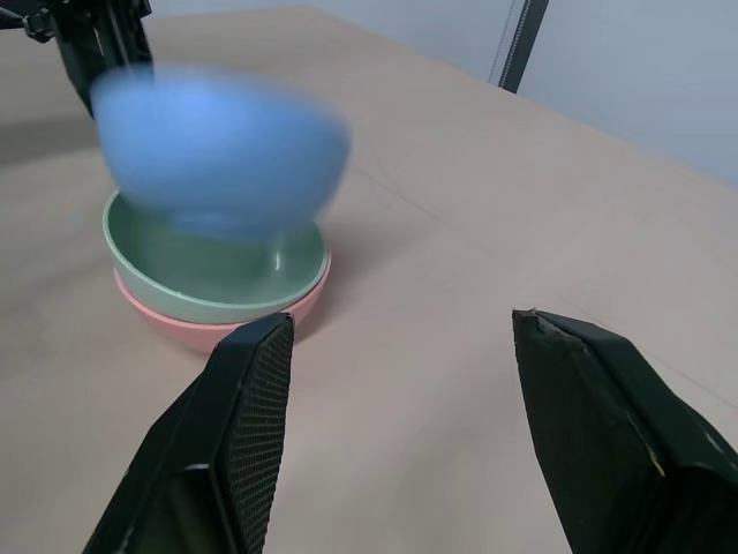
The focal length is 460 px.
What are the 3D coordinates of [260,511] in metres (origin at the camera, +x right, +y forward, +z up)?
(-0.016, 0.072, -0.038)

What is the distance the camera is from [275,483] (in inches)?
3.24

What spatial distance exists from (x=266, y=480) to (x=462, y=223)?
0.389 metres

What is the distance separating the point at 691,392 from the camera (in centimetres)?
32.8

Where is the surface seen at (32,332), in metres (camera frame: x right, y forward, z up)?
(-0.210, 0.288, -0.036)

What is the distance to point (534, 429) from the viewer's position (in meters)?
0.091

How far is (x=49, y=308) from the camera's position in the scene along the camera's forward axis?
0.302 m

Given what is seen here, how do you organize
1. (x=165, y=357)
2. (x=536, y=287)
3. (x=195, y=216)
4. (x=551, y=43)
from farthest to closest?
1. (x=551, y=43)
2. (x=536, y=287)
3. (x=165, y=357)
4. (x=195, y=216)

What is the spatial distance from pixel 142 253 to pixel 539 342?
0.254 m

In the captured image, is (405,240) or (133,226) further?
(405,240)

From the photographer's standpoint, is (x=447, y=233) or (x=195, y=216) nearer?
(x=195, y=216)

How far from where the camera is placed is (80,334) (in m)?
0.292

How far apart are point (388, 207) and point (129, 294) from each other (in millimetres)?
255

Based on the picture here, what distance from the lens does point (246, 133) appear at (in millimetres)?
196

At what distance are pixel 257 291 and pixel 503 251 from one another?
0.755 ft

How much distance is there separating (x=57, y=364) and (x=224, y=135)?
7.46 inches

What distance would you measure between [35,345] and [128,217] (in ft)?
0.338

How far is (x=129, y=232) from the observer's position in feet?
0.886

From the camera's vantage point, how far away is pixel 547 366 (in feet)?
0.271

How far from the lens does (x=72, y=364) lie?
0.276m

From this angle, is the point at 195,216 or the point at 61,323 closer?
the point at 195,216

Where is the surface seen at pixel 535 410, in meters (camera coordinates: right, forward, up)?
(0.034, 0.089, -0.026)

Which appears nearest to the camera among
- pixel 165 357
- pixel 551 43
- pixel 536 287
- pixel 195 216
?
pixel 195 216
